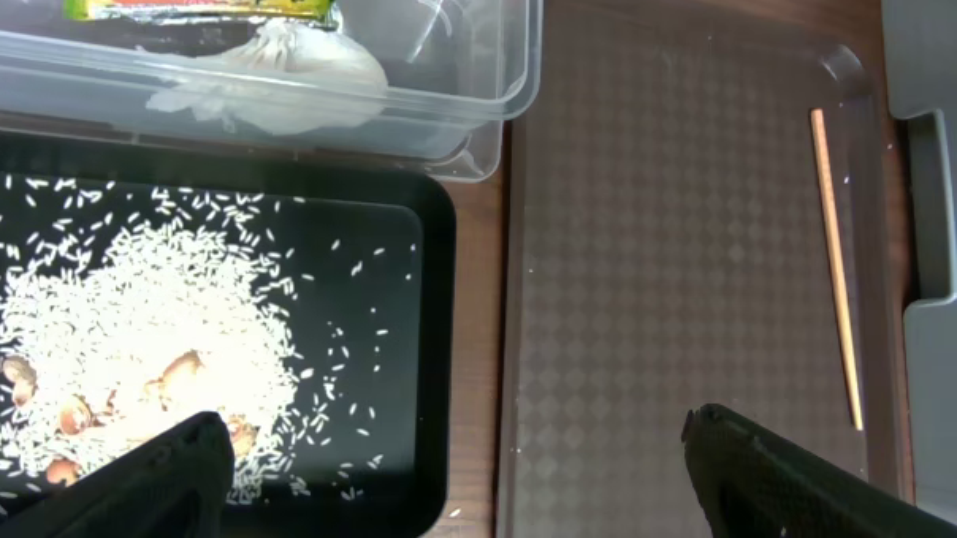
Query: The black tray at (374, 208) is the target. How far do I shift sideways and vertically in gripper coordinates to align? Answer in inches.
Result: 1.8 inches to the left, then 1.5 inches down
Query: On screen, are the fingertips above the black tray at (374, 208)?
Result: no
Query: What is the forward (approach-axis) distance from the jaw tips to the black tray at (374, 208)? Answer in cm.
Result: approx. 21.5 centimetres
